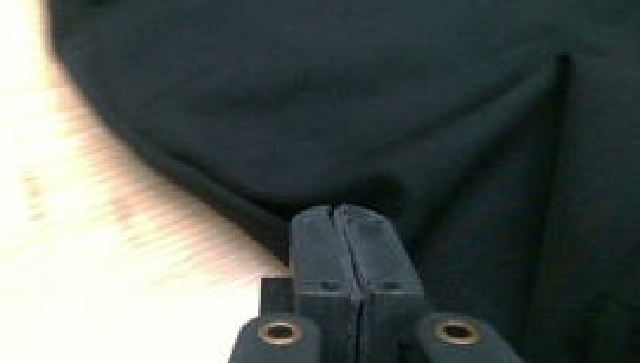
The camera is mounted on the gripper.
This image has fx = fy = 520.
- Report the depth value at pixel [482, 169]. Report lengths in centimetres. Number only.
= 14.9
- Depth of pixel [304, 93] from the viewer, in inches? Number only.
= 6.3
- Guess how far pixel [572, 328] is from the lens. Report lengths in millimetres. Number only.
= 116
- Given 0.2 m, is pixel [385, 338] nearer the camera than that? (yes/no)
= Yes.
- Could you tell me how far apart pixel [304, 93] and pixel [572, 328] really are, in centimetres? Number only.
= 9.6
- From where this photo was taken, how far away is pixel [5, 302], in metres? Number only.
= 0.117
